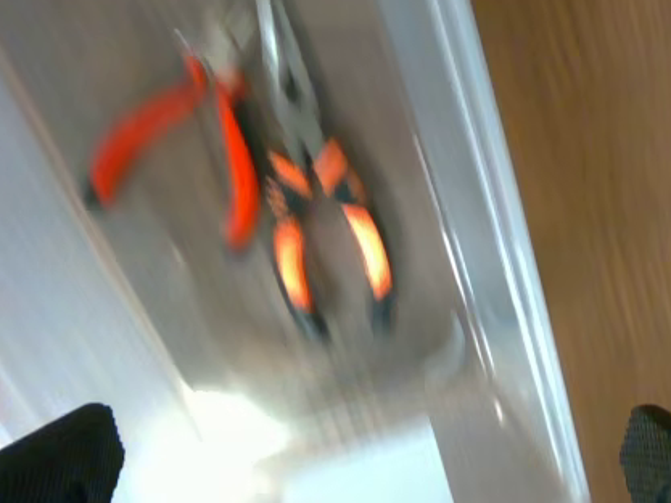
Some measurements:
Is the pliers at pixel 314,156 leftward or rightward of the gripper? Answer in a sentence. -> That's left.
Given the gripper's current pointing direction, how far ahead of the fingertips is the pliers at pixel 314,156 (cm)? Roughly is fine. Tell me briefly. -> 17 centimetres from the fingertips.
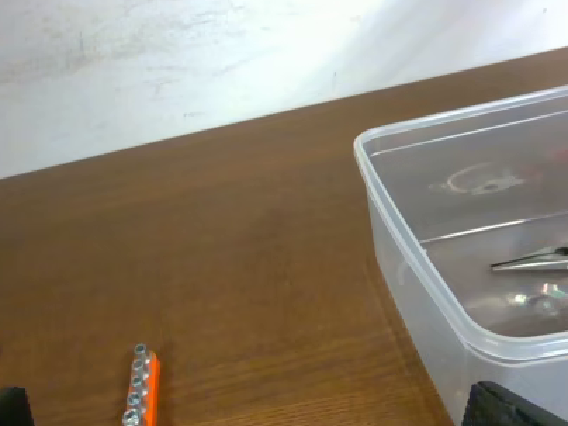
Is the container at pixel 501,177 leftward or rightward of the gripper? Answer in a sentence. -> That's right.
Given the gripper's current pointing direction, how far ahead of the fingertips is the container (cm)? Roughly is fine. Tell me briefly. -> 24 centimetres from the fingertips.
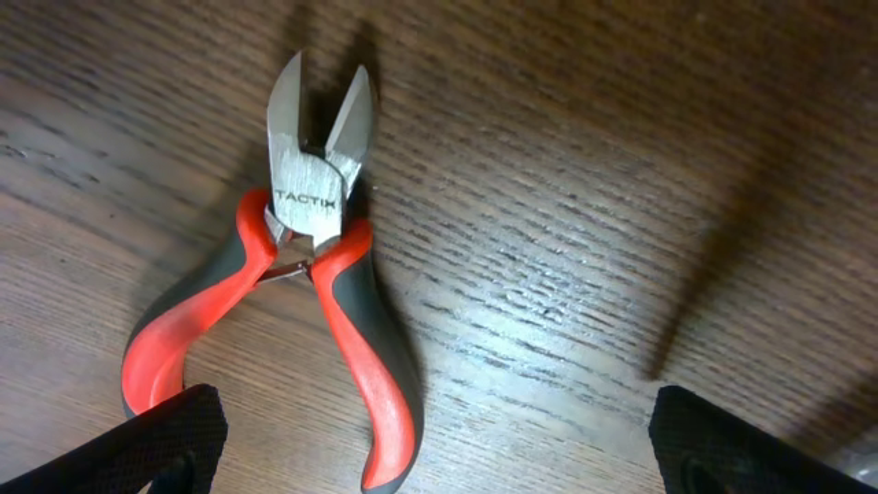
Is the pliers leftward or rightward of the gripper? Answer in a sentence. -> That's left.
